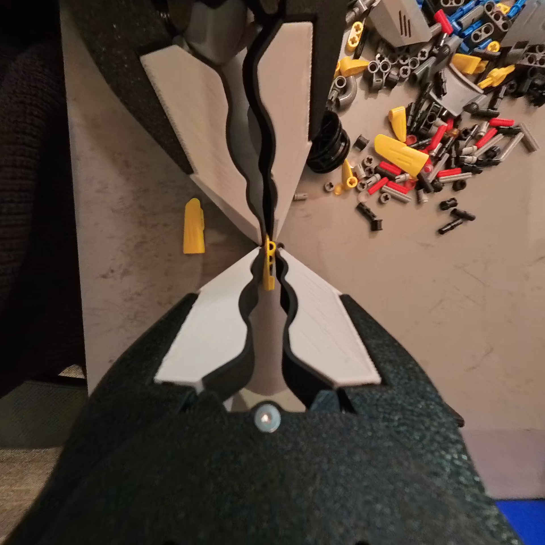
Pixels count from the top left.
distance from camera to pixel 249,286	10 centimetres.
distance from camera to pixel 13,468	97 centimetres.
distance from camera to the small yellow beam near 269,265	15 centimetres.
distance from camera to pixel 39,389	27 centimetres.
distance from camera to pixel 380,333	8 centimetres.
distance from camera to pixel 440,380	19 centimetres.
